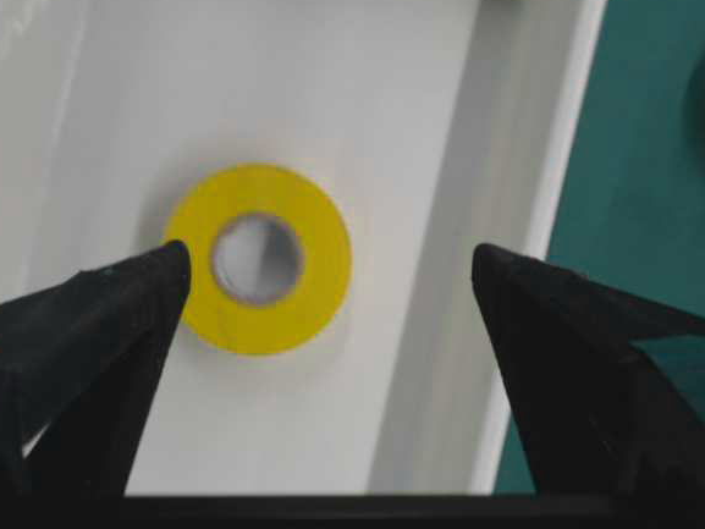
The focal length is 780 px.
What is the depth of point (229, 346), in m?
0.30
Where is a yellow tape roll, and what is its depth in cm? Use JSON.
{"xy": [241, 326], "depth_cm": 30.3}
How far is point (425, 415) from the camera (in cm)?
32.1
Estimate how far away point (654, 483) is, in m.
0.09
